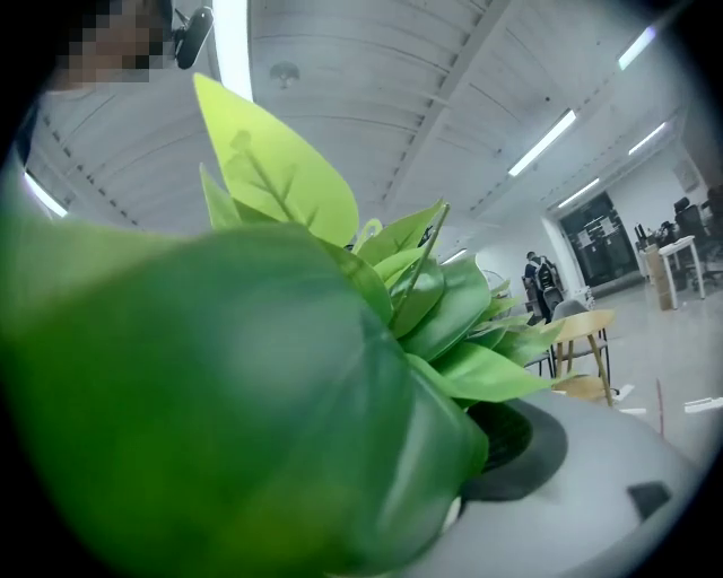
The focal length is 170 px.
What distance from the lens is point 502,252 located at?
11.753 feet

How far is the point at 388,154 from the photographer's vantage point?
69.68 inches

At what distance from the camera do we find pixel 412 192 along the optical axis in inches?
98.29

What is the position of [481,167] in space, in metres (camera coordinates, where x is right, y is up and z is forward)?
(1.837, 1.911, 2.035)

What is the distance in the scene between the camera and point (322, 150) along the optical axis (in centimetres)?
157.1

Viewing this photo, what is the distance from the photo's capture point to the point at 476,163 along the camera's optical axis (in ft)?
6.397

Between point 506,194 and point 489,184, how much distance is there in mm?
423

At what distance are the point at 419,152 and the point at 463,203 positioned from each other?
6.338 feet

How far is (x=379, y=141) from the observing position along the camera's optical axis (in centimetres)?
159.1

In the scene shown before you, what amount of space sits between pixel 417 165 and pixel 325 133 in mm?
1110

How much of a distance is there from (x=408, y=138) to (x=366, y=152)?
0.524 m

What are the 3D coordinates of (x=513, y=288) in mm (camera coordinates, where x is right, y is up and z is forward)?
(3651, 15, 3424)

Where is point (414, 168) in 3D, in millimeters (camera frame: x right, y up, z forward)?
(606, 1484, 1809)

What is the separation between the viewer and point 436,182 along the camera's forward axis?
2.329 meters

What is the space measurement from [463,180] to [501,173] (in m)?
0.754

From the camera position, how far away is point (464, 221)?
3171 mm

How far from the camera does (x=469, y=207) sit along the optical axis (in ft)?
10.031
